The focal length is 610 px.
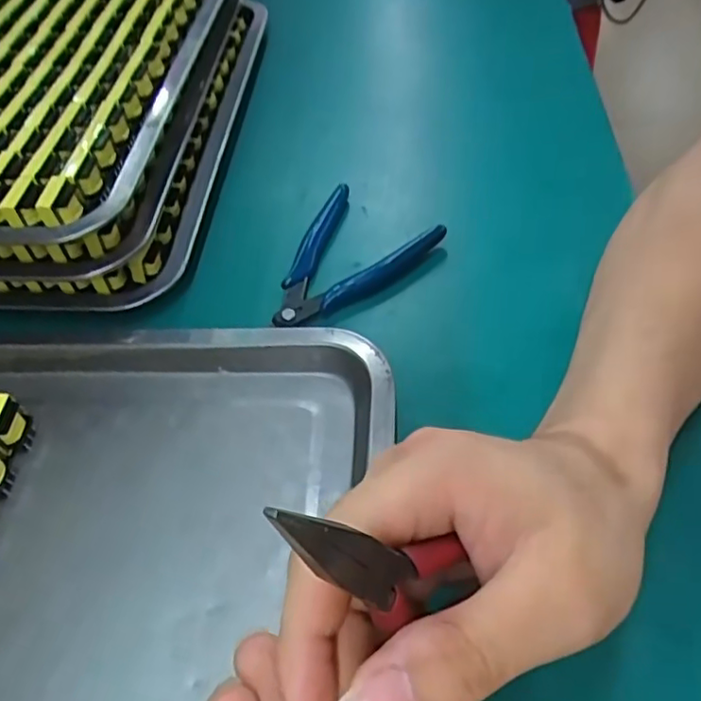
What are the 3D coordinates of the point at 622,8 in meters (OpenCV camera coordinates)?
(0.517, -0.650, 1.162)

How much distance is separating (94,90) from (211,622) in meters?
0.318

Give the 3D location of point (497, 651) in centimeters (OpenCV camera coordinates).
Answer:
(3.6, 7.3, 14.9)

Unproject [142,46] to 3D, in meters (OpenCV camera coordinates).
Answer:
(-0.138, -0.201, 0.405)

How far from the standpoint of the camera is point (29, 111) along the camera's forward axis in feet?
1.216

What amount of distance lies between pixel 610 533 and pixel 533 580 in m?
0.032

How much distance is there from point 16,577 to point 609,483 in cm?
24.9

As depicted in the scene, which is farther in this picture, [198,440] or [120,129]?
[120,129]

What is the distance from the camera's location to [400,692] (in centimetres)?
14.7

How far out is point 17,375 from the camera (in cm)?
33.7

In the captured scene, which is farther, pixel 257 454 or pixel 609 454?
pixel 257 454

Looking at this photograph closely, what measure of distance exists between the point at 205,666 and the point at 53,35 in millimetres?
424

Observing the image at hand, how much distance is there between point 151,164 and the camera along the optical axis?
38.9 centimetres

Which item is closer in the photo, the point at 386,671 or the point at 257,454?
the point at 386,671

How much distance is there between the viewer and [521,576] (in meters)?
0.158

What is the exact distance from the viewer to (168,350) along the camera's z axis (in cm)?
32.4

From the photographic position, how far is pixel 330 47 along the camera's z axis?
2.655 feet

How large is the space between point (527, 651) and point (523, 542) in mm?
27

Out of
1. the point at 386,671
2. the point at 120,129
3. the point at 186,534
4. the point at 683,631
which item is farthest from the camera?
the point at 120,129

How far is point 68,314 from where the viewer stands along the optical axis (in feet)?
1.132

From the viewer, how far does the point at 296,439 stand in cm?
29.5

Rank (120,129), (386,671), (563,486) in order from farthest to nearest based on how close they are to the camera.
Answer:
(120,129), (563,486), (386,671)

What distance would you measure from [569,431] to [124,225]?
0.269 metres
